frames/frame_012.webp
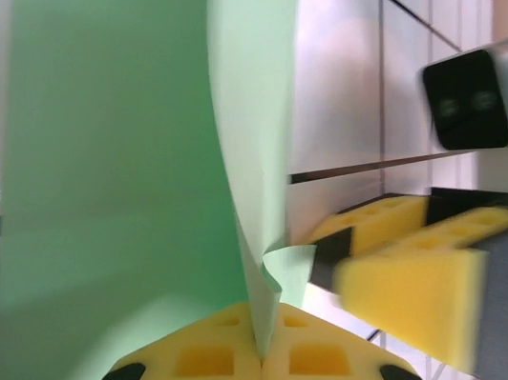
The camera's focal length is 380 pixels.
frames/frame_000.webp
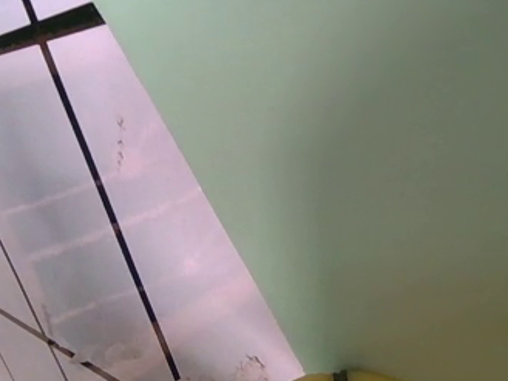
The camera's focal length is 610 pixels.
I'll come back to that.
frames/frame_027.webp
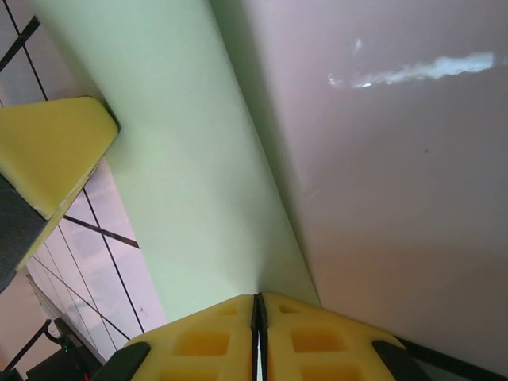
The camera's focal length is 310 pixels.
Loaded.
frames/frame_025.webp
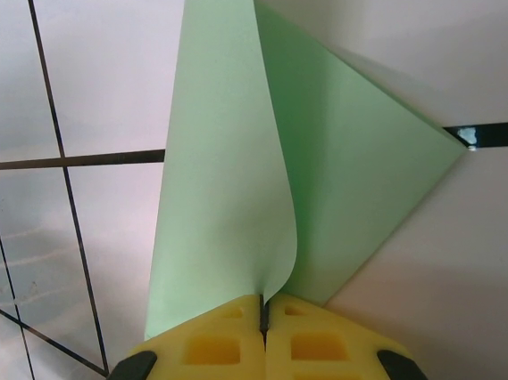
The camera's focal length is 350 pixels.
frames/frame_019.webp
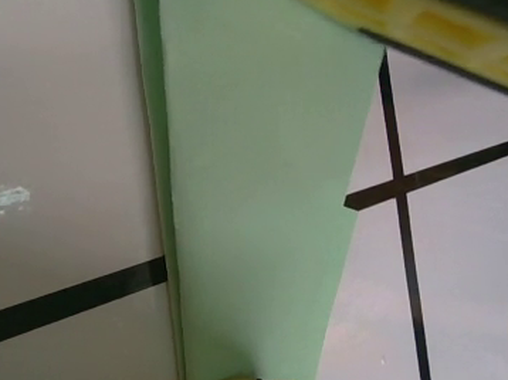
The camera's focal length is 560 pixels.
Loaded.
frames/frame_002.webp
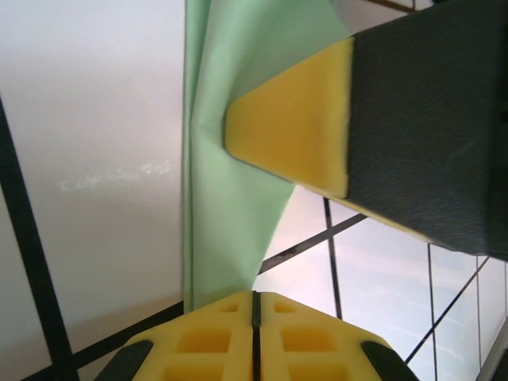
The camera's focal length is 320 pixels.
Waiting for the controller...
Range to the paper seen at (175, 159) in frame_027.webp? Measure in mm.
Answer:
94
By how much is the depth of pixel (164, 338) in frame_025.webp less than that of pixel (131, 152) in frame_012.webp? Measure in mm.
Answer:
27
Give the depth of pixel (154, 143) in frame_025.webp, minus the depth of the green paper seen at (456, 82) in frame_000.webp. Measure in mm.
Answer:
52
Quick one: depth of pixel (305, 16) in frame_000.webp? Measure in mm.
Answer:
68
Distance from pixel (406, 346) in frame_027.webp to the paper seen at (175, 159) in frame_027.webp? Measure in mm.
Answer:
76
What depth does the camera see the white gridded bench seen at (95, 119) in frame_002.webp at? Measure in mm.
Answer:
73
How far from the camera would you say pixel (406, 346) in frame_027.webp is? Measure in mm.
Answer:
65
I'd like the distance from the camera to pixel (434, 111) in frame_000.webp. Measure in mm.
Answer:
60
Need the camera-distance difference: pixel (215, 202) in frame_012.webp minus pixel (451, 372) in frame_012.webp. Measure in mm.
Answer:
-270
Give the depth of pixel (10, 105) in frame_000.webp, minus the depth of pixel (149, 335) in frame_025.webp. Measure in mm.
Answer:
23
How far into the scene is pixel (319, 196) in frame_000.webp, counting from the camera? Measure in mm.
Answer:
80
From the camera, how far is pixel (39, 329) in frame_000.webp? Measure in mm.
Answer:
233
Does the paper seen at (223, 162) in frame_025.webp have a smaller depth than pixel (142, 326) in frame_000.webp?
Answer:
Yes.
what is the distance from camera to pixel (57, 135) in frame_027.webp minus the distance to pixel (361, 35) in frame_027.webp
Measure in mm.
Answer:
48
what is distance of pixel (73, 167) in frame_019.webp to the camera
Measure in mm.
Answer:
78
